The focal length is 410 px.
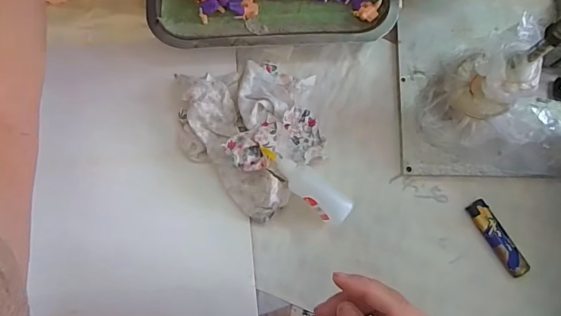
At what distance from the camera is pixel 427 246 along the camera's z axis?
16.23 inches

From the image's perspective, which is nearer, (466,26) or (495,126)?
(495,126)

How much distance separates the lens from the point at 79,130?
426 mm

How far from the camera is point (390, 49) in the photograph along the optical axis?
0.449m

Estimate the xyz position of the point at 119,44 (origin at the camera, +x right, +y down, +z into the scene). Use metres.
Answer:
(-0.178, -0.126, 0.455)

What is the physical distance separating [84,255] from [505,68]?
41.1 centimetres

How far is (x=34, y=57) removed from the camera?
0.328 metres

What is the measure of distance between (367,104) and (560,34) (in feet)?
0.644

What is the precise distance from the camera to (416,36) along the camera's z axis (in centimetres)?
44.6

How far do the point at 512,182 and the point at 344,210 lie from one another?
0.184 metres

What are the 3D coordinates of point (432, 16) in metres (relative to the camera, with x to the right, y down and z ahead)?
(0.168, -0.156, 0.453)

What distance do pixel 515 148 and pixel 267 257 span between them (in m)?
0.276

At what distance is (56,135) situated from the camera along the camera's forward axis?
16.44 inches

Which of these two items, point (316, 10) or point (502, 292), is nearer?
point (502, 292)

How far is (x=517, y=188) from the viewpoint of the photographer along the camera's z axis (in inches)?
16.57

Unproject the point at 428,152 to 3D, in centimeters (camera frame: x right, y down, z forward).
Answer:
(15.1, -0.6, 42.0)

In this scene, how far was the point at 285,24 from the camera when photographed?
0.445 m

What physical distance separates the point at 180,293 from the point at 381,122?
272mm

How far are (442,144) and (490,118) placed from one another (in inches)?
1.99

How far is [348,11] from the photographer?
44.6 centimetres
